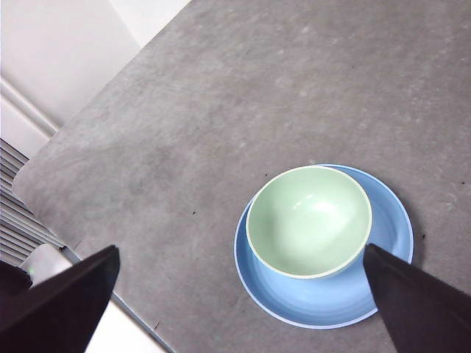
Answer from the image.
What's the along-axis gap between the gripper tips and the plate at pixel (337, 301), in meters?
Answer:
0.176
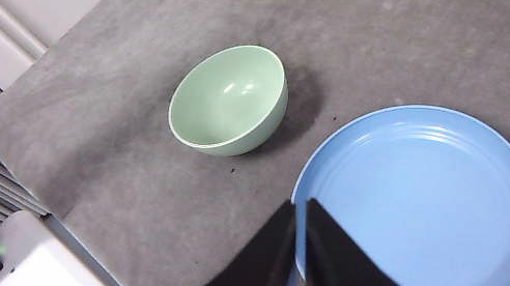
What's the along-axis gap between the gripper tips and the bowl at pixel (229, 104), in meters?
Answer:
0.414
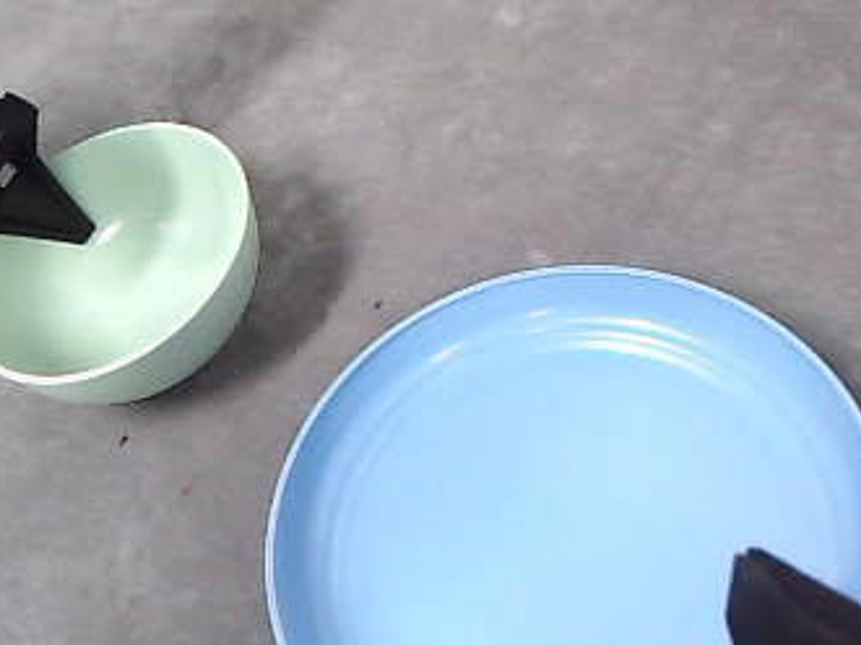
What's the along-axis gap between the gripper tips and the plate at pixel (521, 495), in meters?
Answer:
0.252
